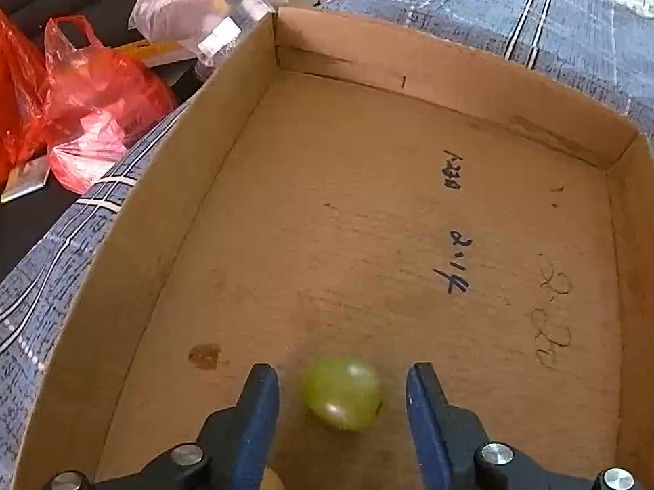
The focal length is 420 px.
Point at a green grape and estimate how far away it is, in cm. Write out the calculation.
Location: (343, 392)
Edge pixels: (301, 394), (382, 394)
Apparent size = 382 - 301 = 81 px
Actual size ≈ 2.4 cm
Depth = focal length × actual size / apparent size = 420 × 2.4 / 81 = 12.4 cm
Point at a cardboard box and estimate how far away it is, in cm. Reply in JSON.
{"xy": [650, 257], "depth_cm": 15.5}
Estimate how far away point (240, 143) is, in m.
0.179
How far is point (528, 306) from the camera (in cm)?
15.6
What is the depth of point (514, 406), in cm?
13.8
